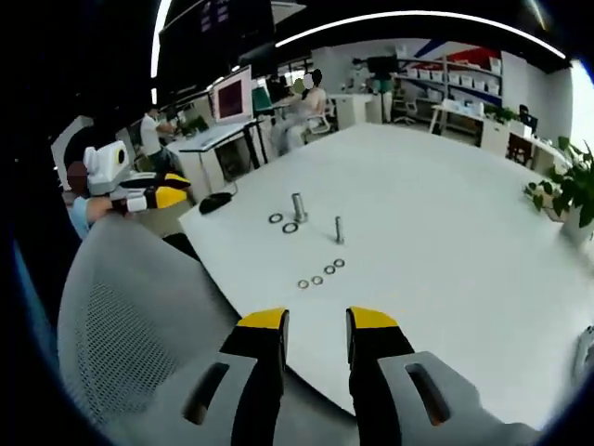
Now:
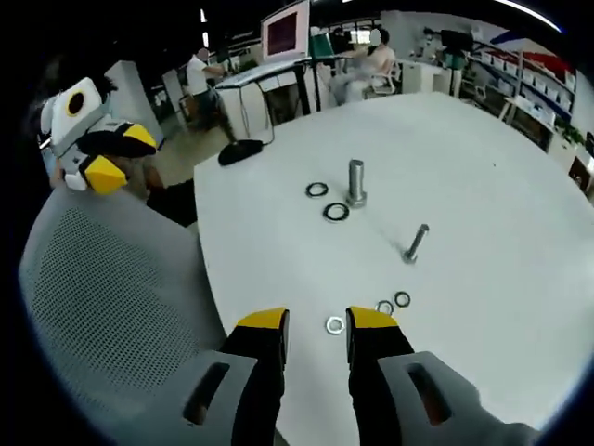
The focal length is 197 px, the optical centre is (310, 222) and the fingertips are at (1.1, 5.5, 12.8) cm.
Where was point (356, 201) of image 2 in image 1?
[301, 219]
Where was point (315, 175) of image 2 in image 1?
[273, 209]
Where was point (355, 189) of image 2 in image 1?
[299, 212]
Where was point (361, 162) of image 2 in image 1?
[299, 193]
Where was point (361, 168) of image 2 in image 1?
[299, 196]
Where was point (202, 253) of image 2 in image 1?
[207, 275]
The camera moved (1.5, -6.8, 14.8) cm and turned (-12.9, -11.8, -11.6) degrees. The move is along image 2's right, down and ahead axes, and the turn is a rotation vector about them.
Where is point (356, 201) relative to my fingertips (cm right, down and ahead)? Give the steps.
Match in image 1: (301, 219)
Lens distortion: small
Corrected for the turn = (301, 219) rotated by (12.9, 11.8, 11.6) degrees = (348, 176)
Parallax in y = 176 − 201 = -25 px
Pixels from centre = 176 − 222 = -46 px
Depth = (focal length × move down − pixels from centre × move ahead) ÷ parallax = (197 × (-6.8) − (-46) × 14.8) ÷ (-25) = (-1339.6 − (-680.8)) ÷ (-25) = -658.8 ÷ (-25) = 26.4 cm
Right of the camera ≈ 6.3 cm
Down from the camera ≈ -2.9 cm
Offset = (right, down, depth) − fingertips = (6.3, -2.9, 26.4) − (1.1, 5.5, 12.8) = (5.2, -8.4, 13.6) cm
Between the fingers? no
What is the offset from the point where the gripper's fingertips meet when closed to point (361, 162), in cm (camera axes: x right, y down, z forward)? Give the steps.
Match in image 1: (299, 193)
Lens distortion: too large to triangulate
Estimated depth ≈ 22.4 cm
Right of the camera ≈ 6.1 cm
Down from the camera ≈ -7.2 cm
Offset = (right, down, depth) − fingertips = (6.1, -7.2, 22.4) − (1.1, 5.5, 12.8) = (5.0, -12.7, 9.6) cm
Between the fingers? no
